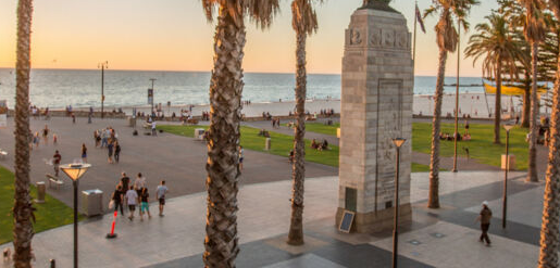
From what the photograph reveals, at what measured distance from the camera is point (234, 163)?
23.8 feet

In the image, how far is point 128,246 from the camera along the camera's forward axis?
17.9 m

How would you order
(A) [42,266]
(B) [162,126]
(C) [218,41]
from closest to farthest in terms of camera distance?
1. (C) [218,41]
2. (A) [42,266]
3. (B) [162,126]

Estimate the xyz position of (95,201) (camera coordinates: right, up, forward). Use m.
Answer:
(-7.44, -2.68, 21.72)

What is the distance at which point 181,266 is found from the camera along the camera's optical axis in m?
15.9

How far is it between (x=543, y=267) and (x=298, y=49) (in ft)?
32.8

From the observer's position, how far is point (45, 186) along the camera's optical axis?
25171mm

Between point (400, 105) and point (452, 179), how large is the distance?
11.9m

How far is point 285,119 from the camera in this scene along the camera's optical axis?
214 ft

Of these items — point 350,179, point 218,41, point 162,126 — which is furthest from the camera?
point 162,126

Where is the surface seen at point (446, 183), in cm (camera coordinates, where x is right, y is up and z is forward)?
(926, -272, 2842)

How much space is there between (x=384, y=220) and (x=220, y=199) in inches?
548

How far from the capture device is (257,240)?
1837cm

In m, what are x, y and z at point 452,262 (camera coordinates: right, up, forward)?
(5.46, -4.00, 16.26)

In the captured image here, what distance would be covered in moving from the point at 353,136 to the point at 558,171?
321 inches

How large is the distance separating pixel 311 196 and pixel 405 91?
815 cm

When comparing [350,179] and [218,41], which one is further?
[350,179]

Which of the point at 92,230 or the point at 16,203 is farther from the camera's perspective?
the point at 92,230

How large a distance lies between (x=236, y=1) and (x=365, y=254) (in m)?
12.2

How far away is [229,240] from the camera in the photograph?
722 cm

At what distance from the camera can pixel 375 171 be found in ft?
63.6

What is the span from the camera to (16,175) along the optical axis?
490 inches

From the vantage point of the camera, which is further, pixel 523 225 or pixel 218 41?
pixel 523 225
